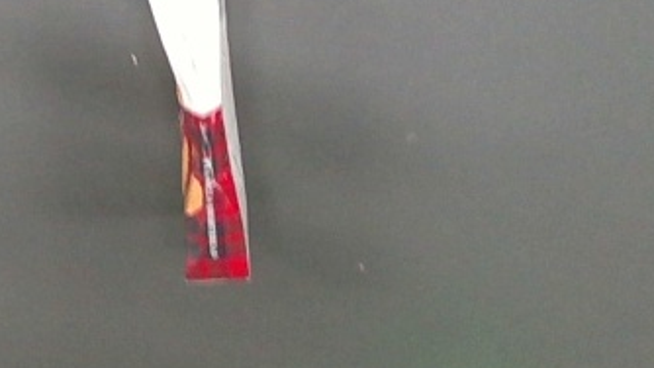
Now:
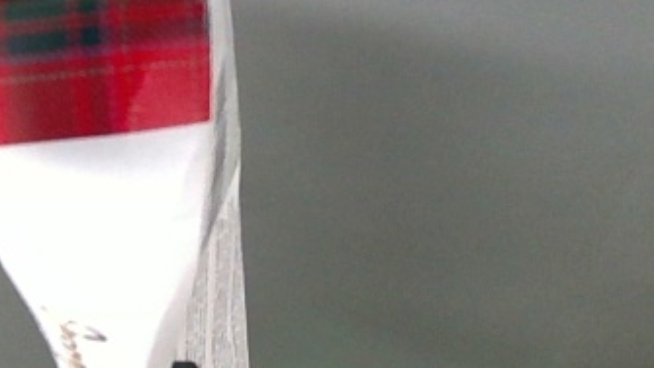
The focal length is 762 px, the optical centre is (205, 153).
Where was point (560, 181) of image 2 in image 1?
out of view
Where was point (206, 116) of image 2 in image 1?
moved
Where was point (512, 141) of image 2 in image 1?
out of view
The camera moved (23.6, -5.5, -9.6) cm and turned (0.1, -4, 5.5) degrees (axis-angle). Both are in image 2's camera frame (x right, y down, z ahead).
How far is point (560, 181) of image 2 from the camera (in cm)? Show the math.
Same point in image 1: out of view, so can't triangulate
Depth: about 59.5 cm
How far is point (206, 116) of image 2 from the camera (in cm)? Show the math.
Same point in image 1: it moved, so can't triangulate
Depth: about 9.7 cm
